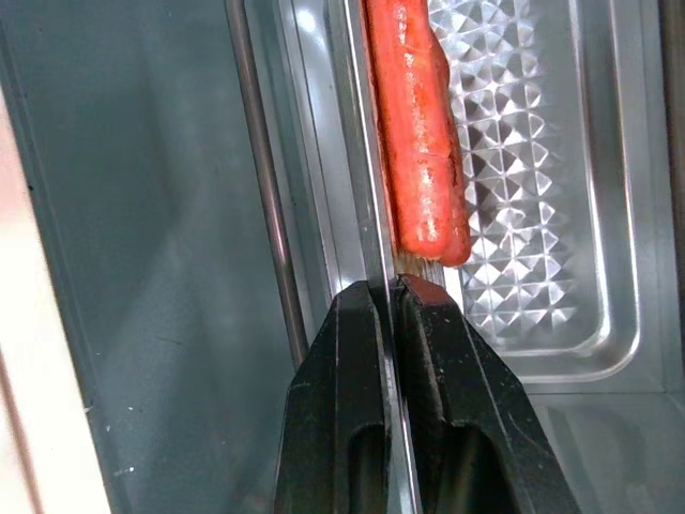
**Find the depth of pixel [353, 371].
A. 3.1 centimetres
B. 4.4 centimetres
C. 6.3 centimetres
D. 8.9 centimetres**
C. 6.3 centimetres

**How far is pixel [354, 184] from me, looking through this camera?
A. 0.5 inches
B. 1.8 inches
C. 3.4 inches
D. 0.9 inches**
C. 3.4 inches

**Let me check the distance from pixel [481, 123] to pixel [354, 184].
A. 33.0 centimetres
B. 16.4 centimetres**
B. 16.4 centimetres

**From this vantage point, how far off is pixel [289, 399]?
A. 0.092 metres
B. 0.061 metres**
B. 0.061 metres

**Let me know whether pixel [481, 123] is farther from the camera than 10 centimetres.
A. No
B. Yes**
B. Yes

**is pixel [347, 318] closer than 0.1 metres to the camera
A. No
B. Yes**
B. Yes

